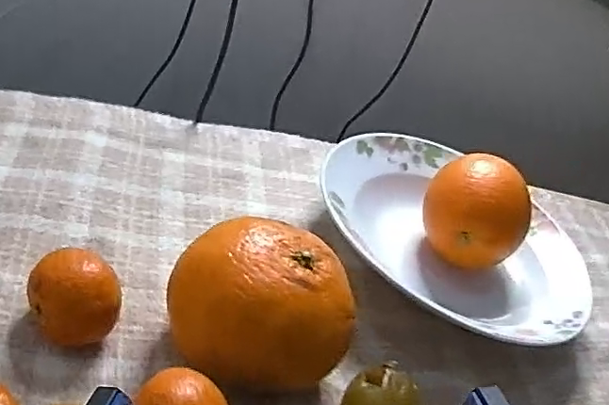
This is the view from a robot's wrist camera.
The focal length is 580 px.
(1) Which one is closer to the lens, the flowered white plate at pixel x=374, y=177 or the big orange at pixel x=479, y=194, in this image?
Solution: The big orange
(2) Checking: how far is the large smooth orange at pixel x=259, y=292 from the flowered white plate at pixel x=374, y=177, in centimeters?
Solution: 17.5 cm
(3) Looking at this photo, what's the depth of the large smooth orange at pixel x=259, y=292, in centimeters?
Solution: 20.3 cm
(4) Jaw opening for the large smooth orange at pixel x=259, y=292, in centimeters?
Solution: 7.3 cm
